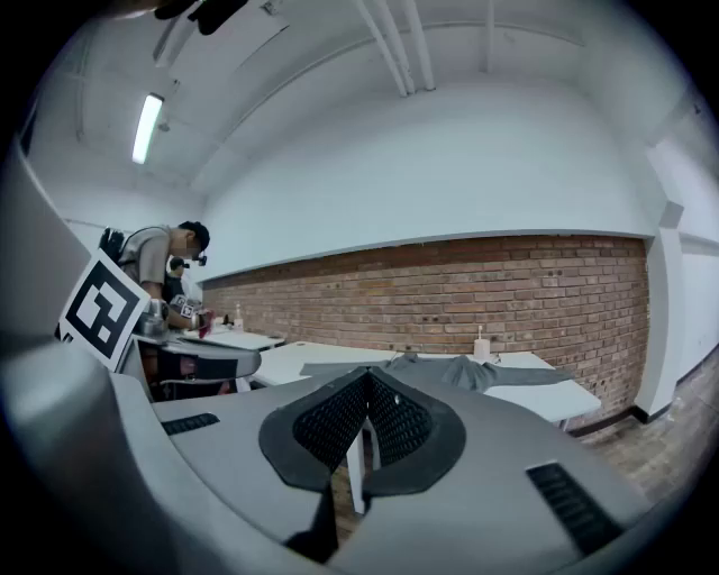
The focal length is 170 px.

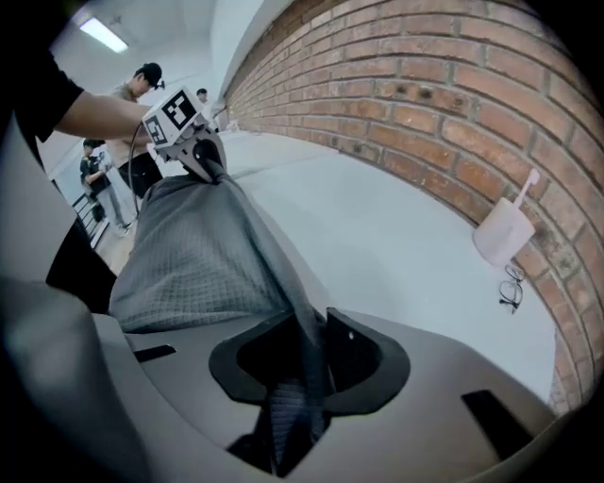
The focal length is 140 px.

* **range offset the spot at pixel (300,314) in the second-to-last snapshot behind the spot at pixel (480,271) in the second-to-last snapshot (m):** 0.481
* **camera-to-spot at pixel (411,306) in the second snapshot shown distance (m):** 0.122
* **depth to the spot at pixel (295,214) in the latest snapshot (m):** 0.222
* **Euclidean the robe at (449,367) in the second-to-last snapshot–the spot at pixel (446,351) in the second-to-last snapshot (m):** 0.243
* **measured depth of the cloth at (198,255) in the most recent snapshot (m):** 0.145
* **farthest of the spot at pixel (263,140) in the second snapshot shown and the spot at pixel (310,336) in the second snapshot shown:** spot at pixel (263,140) in the second snapshot shown
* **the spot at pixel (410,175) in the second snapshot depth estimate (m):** 0.295
